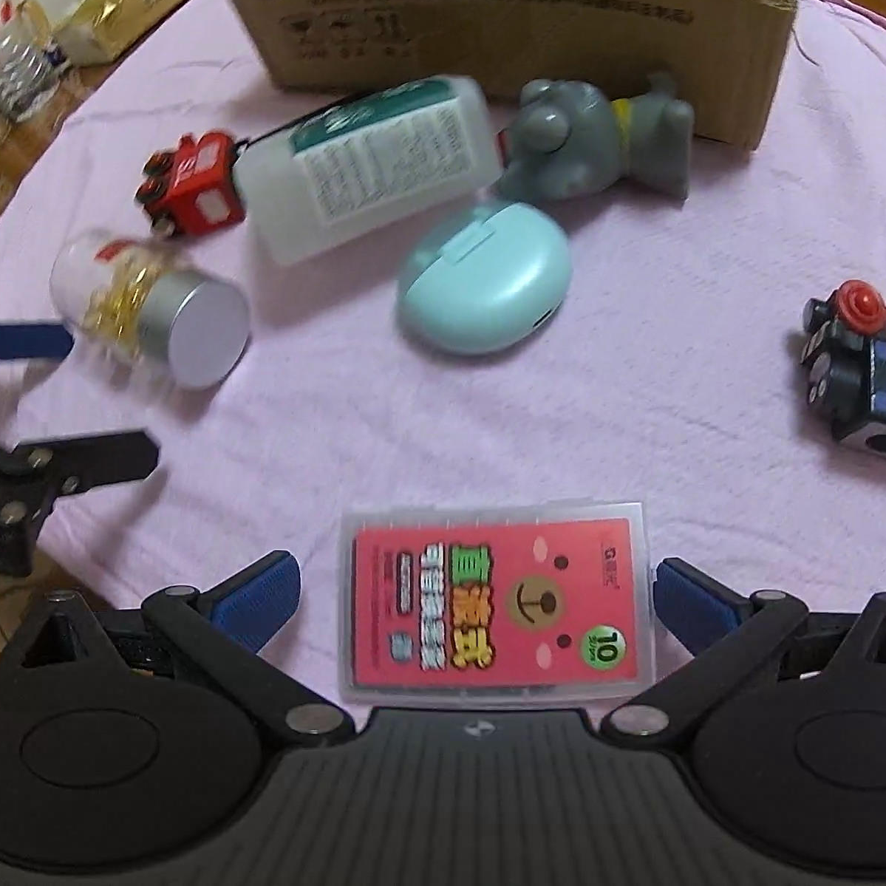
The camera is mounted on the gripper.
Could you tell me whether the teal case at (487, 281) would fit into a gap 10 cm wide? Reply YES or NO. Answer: YES
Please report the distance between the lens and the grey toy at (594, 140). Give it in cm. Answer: Approximately 16.5 cm
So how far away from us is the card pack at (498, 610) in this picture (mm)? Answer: Approximately 143 mm
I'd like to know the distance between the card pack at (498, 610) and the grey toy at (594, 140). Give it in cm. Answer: Approximately 15.2 cm
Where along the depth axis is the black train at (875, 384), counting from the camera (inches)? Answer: Approximately 5.2 in
